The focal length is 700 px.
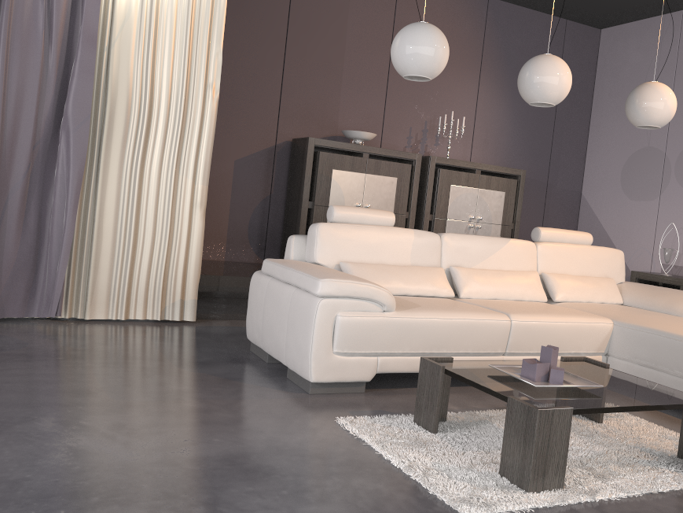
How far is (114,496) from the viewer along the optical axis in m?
1.93

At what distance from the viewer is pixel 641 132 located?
22.0 feet

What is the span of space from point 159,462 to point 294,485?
433 mm

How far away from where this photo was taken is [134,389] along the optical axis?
2.95m

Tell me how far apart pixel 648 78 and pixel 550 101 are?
338 centimetres

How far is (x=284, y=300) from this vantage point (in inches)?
134

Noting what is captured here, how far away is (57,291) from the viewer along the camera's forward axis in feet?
13.0

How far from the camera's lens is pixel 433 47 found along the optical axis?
3475mm

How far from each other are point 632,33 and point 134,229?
210 inches

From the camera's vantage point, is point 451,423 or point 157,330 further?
point 157,330

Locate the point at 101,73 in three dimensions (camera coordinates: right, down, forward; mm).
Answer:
(-1415, -1079, 4108)

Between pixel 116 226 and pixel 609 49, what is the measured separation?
17.8 feet

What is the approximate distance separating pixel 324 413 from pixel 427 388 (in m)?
0.44

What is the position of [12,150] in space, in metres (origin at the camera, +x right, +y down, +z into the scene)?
(-1.80, -0.58, 3.83)

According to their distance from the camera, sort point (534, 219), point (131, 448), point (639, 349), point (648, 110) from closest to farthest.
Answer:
point (131, 448) → point (639, 349) → point (648, 110) → point (534, 219)

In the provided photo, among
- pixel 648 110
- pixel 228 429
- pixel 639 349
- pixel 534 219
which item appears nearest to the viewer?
pixel 228 429

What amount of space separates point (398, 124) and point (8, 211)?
353 centimetres

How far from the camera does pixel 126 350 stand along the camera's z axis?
362 cm

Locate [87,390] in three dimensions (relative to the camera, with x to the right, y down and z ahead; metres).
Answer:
(-1.03, 0.54, 2.87)

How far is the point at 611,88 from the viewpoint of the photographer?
7.07 metres

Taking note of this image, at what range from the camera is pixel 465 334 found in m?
3.41

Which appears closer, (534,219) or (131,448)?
(131,448)
